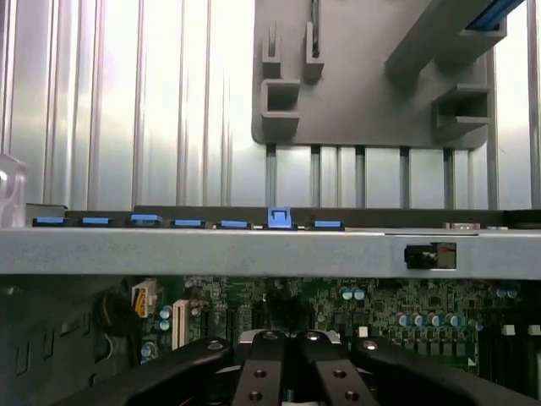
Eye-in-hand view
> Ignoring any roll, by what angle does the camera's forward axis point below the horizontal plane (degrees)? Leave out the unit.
87
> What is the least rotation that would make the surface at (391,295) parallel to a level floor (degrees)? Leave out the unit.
4
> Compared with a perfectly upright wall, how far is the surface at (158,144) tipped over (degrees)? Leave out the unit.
90
